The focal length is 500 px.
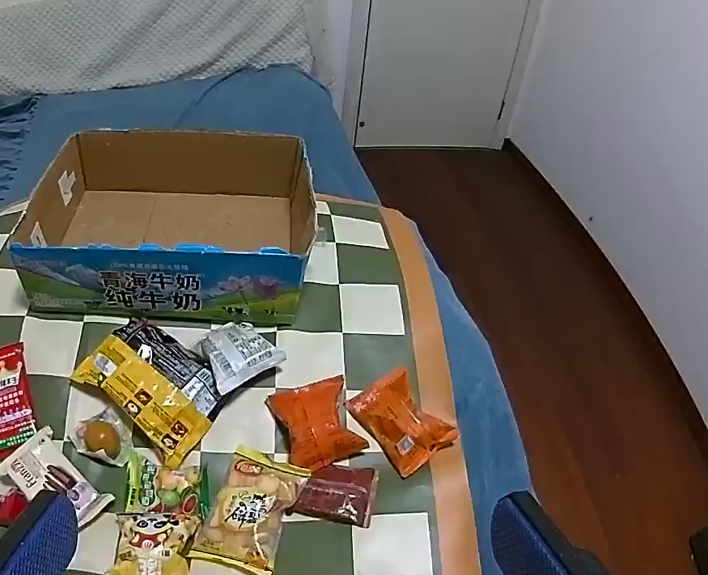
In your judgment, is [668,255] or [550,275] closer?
[668,255]

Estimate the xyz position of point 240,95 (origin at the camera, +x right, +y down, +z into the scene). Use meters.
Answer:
(-0.374, -0.684, 1.639)

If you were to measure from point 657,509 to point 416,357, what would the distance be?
4.356 ft

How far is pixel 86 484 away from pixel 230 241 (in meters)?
0.370

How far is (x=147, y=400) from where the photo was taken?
473 mm

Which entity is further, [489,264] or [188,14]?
[489,264]

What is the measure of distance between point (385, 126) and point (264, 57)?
71.9 cm

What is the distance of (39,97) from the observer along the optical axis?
5.077 feet

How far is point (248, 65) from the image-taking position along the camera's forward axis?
180.0 cm

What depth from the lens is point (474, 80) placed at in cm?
222.1

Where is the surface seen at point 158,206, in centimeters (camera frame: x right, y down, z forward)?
(-28.0, -12.3, 68.7)

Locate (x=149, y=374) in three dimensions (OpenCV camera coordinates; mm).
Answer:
(-212, 89, 484)

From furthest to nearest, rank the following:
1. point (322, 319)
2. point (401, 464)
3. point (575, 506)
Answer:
1. point (575, 506)
2. point (322, 319)
3. point (401, 464)

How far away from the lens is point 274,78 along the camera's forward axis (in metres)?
1.747

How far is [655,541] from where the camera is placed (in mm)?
1224

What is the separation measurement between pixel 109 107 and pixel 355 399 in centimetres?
153.4

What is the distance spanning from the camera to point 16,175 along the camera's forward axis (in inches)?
49.55

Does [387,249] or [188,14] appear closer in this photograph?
[387,249]

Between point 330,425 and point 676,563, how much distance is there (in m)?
1.461

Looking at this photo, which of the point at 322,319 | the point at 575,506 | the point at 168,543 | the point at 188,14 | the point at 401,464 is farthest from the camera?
the point at 188,14

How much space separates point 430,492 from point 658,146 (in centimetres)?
171.3

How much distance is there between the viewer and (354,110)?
7.236ft

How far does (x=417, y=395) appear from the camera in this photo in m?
0.555
